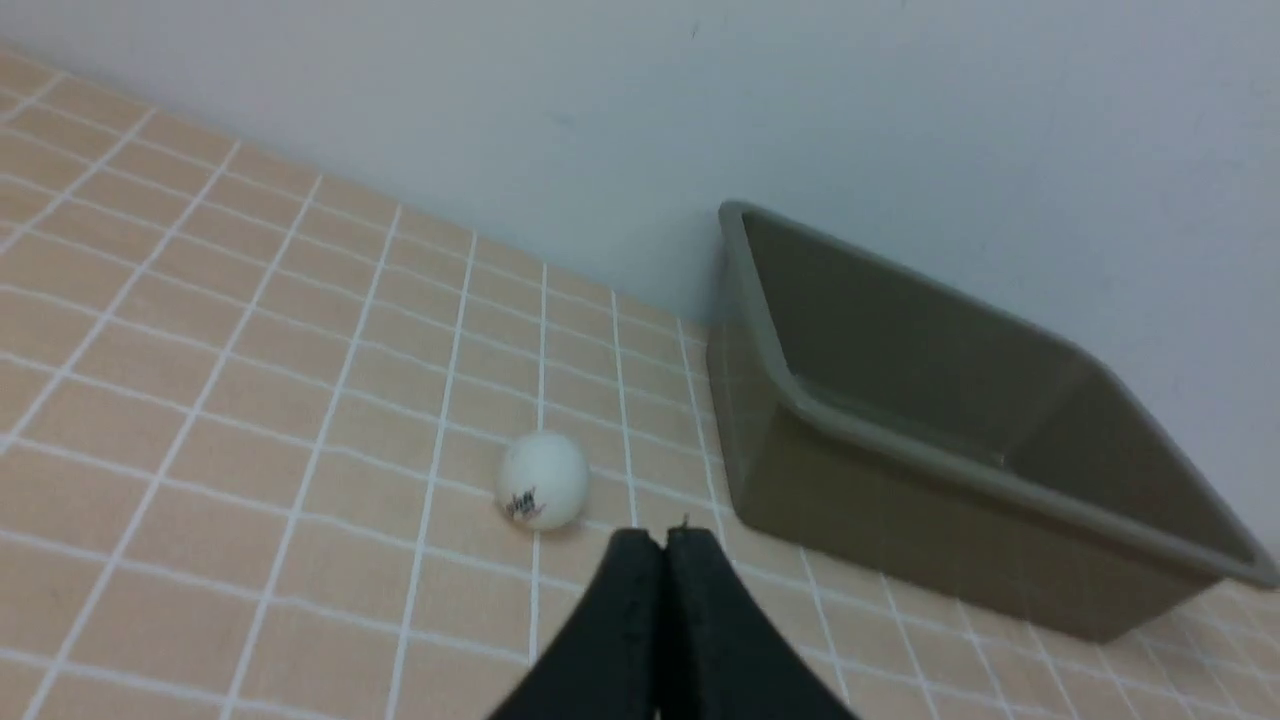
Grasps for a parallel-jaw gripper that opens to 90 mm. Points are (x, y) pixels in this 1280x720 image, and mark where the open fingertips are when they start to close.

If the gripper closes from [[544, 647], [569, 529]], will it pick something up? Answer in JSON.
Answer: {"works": false, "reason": "finger_hits_object"}

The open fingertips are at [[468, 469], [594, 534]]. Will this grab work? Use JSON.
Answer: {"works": true}

